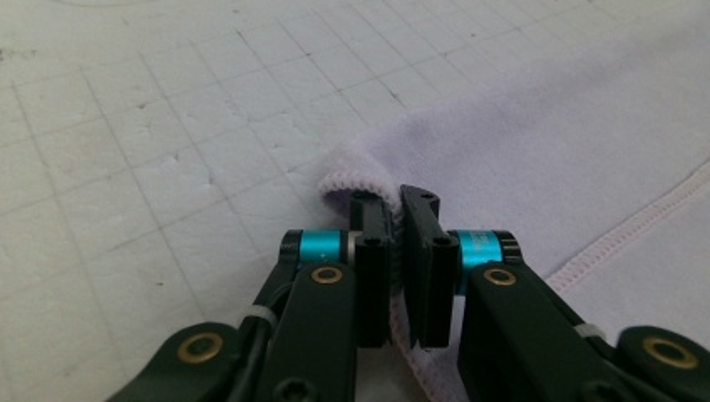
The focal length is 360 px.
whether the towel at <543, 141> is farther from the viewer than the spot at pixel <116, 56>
Yep

